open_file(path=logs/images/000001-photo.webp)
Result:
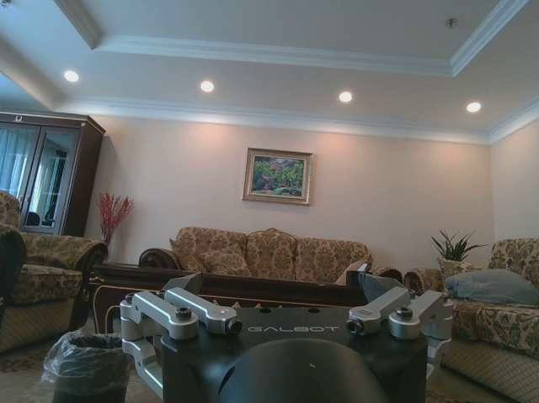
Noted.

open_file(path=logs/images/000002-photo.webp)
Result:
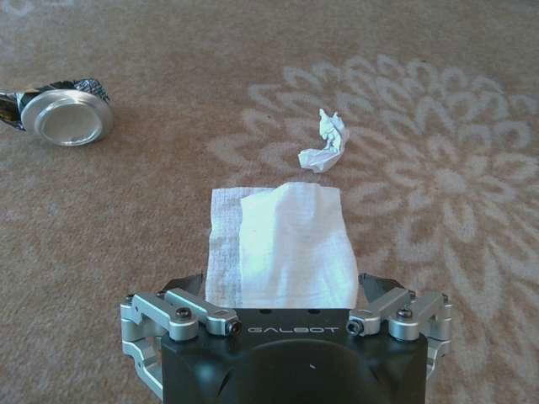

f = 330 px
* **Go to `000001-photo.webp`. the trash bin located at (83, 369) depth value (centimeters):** 100
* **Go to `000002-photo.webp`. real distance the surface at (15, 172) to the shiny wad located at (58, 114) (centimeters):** 7
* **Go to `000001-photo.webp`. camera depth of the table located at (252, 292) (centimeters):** 165
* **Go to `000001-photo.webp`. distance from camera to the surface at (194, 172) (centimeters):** 394
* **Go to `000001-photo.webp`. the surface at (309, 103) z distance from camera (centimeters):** 384
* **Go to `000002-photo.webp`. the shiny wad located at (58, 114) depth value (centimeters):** 26
